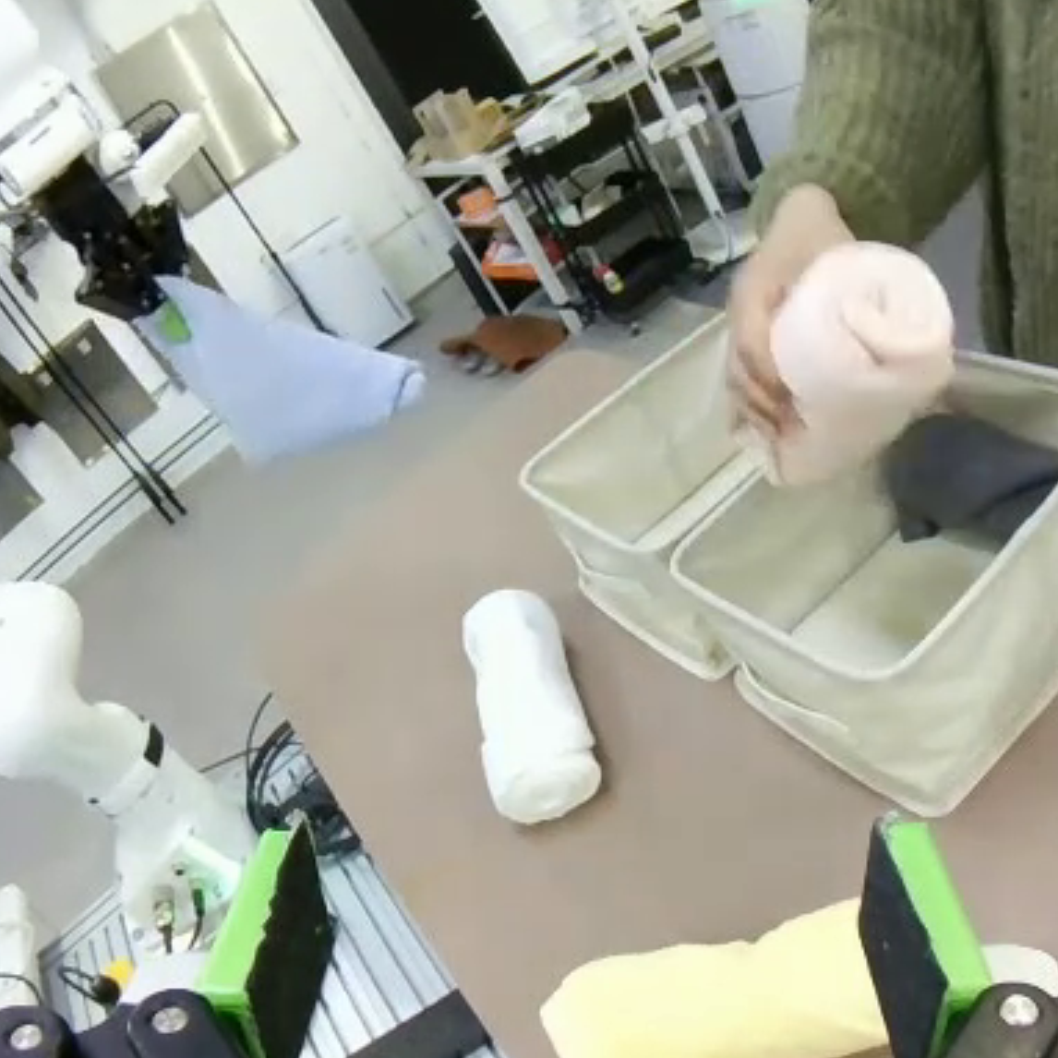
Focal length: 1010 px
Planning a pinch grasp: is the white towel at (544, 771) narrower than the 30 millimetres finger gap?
No.
